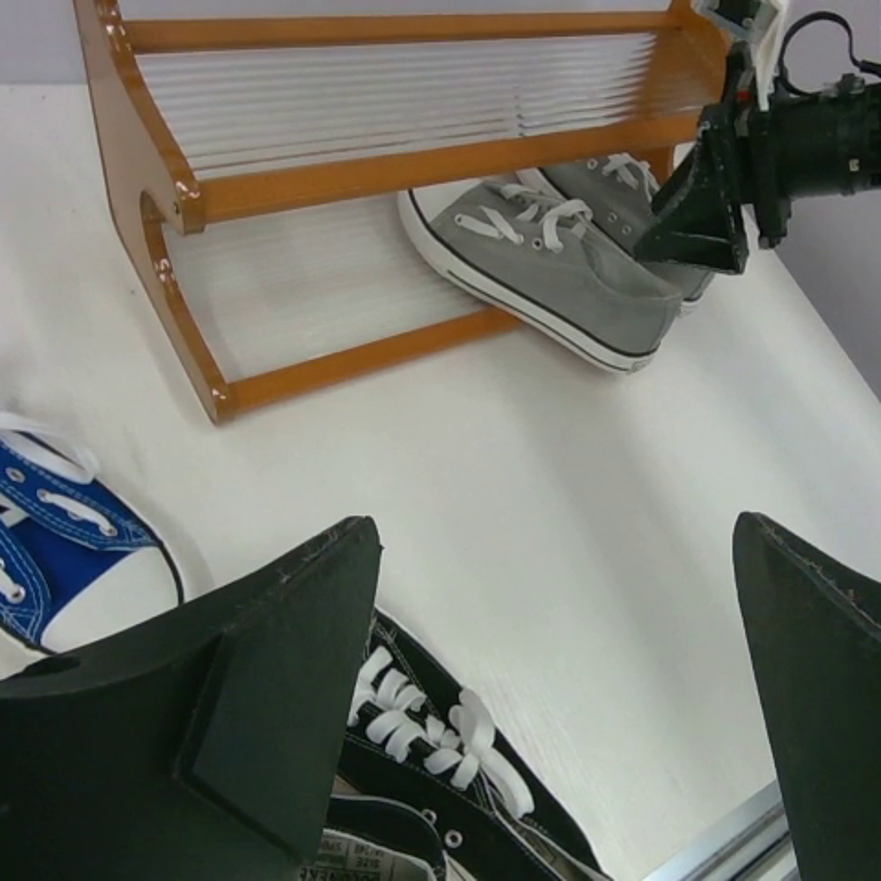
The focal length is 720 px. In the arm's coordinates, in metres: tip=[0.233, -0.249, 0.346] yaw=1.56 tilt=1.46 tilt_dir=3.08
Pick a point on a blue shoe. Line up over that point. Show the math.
Blue shoe: at (26, 533)
Where the gripper would land: (344, 768)
Error right in the picture: about -0.180 m
Error up in the picture: about 0.092 m
Picture right, in the arm's axes = (cos(yaw), sin(yaw)) = (cos(1.56), sin(1.56)) = (0.011, 1.000)
Picture up, in the arm's axes = (-sin(yaw), cos(yaw)) = (-1.000, 0.011)
Move = error right * picture right + error up * picture up = -0.180 * (0.011, 1.000) + 0.092 * (-1.000, 0.011) = (-0.094, -0.179) m
Target = tip + move = (0.233, -0.249) + (-0.094, -0.179) = (0.139, -0.428) m
Distance to move = sqrt((-0.094)^2 + (-0.179)^2) = 0.202 m
Lined up before the move (within 0.02 m)? 0.202 >= 0.02, so no
